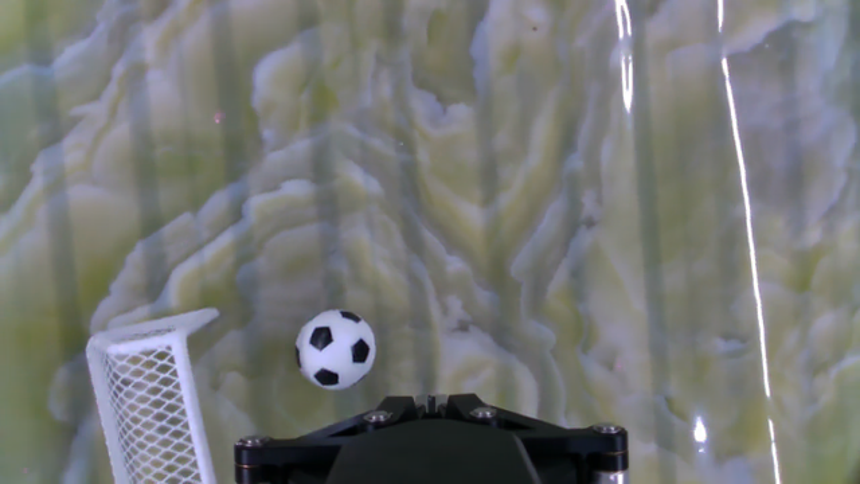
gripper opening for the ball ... 1.4 inches
